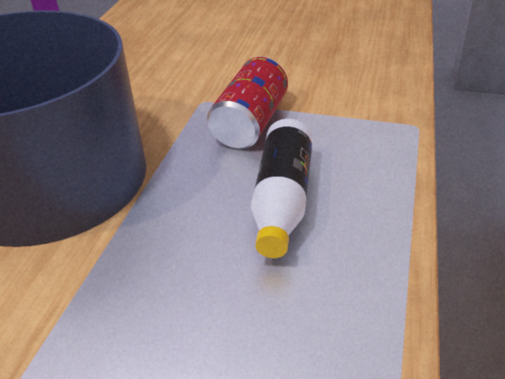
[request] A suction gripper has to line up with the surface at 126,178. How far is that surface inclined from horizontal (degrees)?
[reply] 88
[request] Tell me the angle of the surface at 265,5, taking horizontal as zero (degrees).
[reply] 0
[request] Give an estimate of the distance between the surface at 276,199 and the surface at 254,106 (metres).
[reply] 0.157
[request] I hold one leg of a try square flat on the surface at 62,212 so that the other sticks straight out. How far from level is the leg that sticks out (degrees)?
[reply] 2
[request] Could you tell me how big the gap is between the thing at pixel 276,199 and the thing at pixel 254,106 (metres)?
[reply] 0.011
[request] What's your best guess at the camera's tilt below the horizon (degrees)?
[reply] 41
